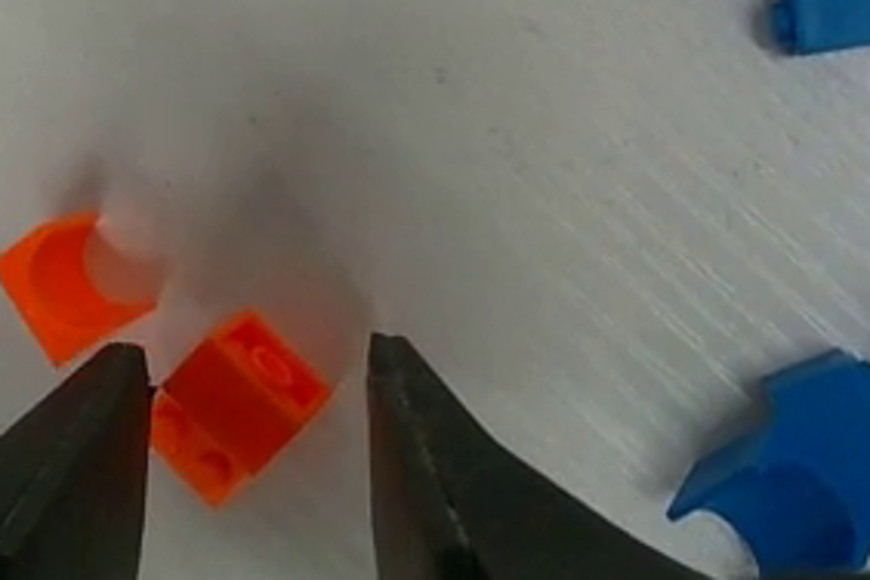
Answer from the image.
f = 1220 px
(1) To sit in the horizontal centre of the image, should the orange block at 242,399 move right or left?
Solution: right
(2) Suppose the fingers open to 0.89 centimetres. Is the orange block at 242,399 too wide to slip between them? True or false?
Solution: true
